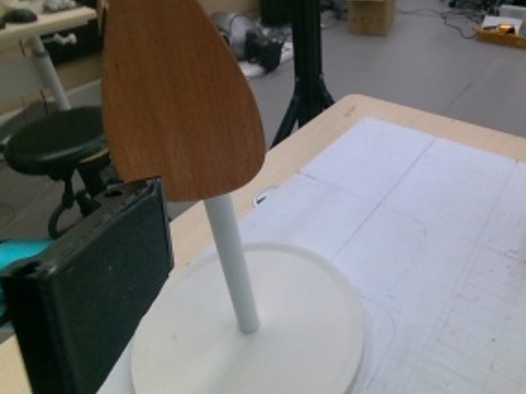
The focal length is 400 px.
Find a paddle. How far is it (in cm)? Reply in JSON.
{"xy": [182, 115], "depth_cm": 22.4}
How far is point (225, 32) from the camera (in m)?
2.439
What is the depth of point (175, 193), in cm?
25.5
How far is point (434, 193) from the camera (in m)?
0.534
